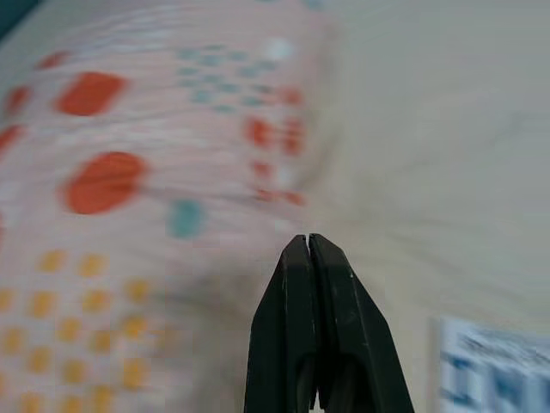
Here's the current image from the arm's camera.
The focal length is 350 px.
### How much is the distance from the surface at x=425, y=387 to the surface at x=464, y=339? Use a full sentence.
Going straight from the surface at x=425, y=387 to the surface at x=464, y=339 covers 6.0 cm.

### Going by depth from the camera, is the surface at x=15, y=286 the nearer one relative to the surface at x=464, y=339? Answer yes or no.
yes

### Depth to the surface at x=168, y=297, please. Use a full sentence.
Measured from the camera, the surface at x=168, y=297 is 22.5 cm away.

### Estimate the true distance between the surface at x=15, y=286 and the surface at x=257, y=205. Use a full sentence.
The segment joining the surface at x=15, y=286 and the surface at x=257, y=205 has a length of 17.0 cm.

